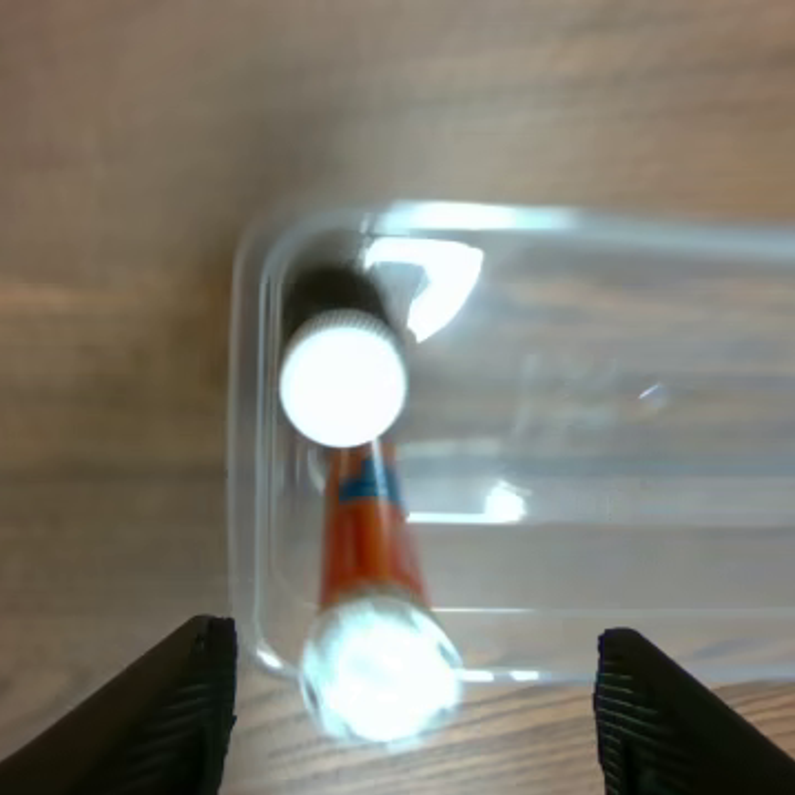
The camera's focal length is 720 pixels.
How wide is the white cap at x=344, y=362 where the fingers would close on it in inches? A rough figure will do.
=> 1 inch
